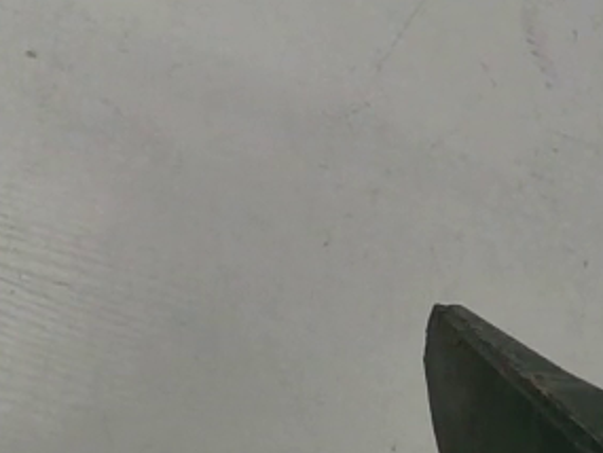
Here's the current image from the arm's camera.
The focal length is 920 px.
how far between the point at <428, 214> and the point at <1, 24>
(in inches) Digits only.

6.3

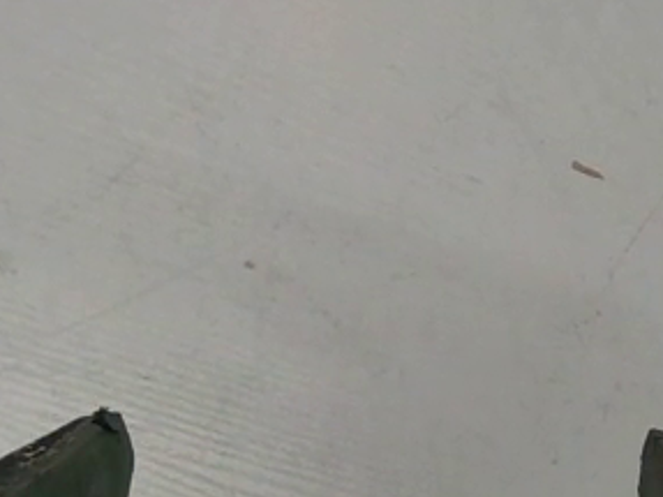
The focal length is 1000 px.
how far between the point at <393, 484> and the point at <105, 193>
(in inches) Digits only.

4.9

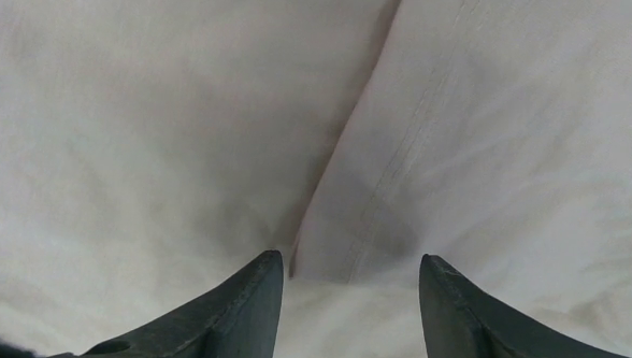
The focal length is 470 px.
how far between the point at <332, 239> and the point at <440, 127>
(in inches) Digits only.

1.9

